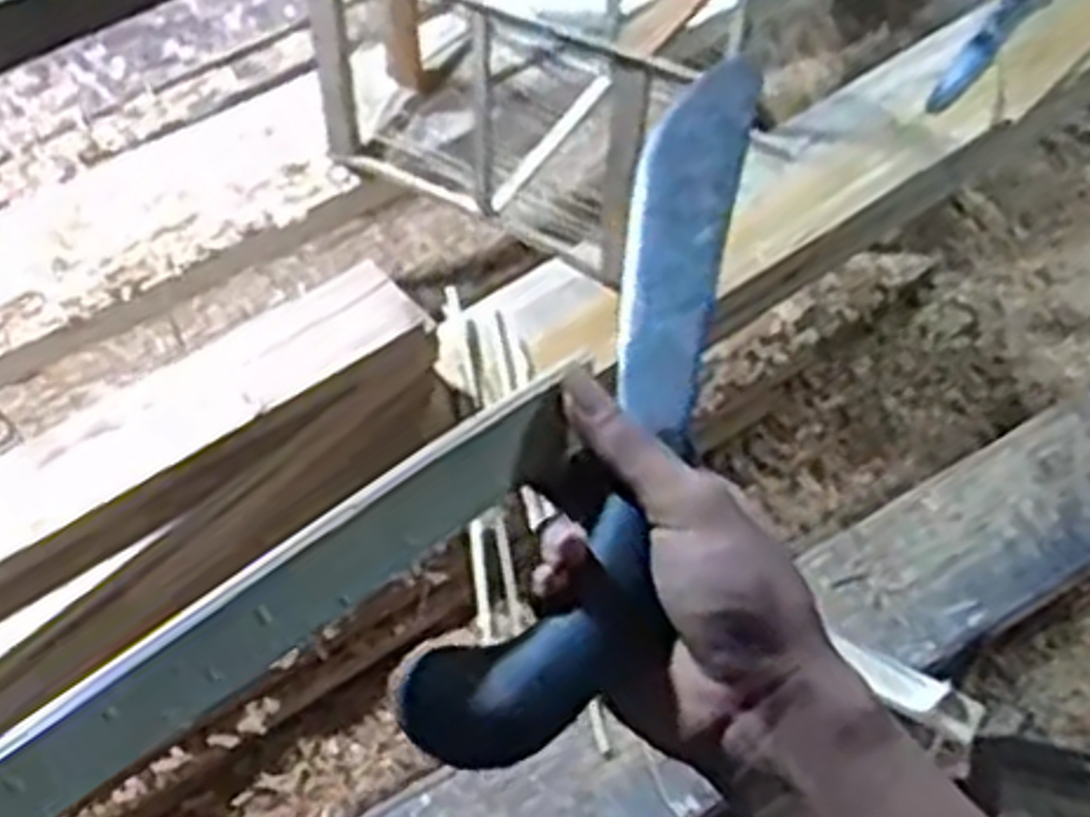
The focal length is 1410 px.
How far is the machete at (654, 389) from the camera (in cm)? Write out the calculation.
Opposite edges: (757, 66), (434, 761)
True span ~ 28.9 cm
Span in pixels = sqrt((757 - 434)**2 + (761 - 66)**2) = 766 px
Depth = focal length * true span / span in pixels = 1410 * 28.9 / 766 = 53.2 cm
